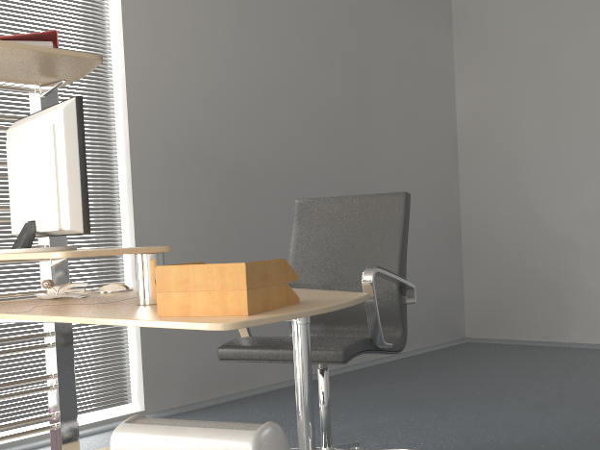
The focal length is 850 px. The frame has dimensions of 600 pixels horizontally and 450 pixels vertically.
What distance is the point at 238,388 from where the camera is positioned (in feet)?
15.8

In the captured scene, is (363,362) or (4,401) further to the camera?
(363,362)

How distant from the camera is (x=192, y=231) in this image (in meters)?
4.61

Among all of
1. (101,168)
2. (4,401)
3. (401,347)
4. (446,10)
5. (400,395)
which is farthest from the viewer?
(446,10)

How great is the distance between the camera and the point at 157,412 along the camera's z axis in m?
4.37

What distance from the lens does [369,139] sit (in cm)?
580

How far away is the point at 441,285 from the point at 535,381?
5.54 feet

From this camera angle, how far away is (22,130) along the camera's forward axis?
262cm

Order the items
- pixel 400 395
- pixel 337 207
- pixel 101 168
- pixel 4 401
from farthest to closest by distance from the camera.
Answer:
pixel 400 395, pixel 101 168, pixel 4 401, pixel 337 207

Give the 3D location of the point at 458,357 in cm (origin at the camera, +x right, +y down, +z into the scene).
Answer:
(110, 92, 583)

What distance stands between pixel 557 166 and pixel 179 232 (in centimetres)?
295

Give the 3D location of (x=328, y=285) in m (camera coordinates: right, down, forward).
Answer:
(0.11, 0.23, 3.26)

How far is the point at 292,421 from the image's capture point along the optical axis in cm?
409

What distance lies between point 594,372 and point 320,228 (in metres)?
2.46

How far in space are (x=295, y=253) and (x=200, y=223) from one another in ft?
4.56

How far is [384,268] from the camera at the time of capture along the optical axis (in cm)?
289

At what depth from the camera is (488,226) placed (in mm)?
6454

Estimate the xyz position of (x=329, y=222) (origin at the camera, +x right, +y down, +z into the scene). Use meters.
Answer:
(0.12, -0.01, 3.35)

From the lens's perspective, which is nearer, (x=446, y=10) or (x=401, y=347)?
(x=401, y=347)

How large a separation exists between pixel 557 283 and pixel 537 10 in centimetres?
198

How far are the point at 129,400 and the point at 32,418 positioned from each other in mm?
1402

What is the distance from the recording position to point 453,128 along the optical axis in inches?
259

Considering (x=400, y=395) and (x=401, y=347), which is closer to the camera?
(x=401, y=347)
